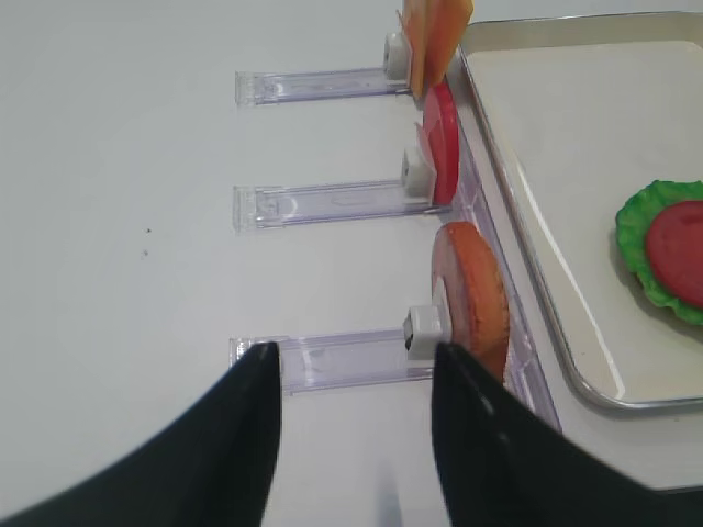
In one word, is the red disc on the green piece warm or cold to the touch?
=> Unknown
What's the camera's distance to the tomato slice at (442,144) (centimeters)? Answer in JSON.
=> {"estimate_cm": 34.9}
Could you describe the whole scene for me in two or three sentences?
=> Two dark gripper fingers reach in over a white surface, where a clear plastic rack holds what look like toy sandwich ingredients: orange-yellow slices, a red disc and a round brown-orange piece. Each piece has a white block attached to its side. To the right is a cream tray with a metallic-looking rim, holding a red disc on top of a ruffled green piece.
Tell me the sideways offset of the tomato slice at (442,144) relative to the end effector. (in centimeters) Answer in JSON. Use signs: + is right.
=> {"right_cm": 5.9}
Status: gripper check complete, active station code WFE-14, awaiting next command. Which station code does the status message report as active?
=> The active station code is WFE-14.
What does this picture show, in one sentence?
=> It shows a dark two-fingered gripper above a white surface with play-food pieces, some standing in a clear plastic rack and others stacked on a tray.
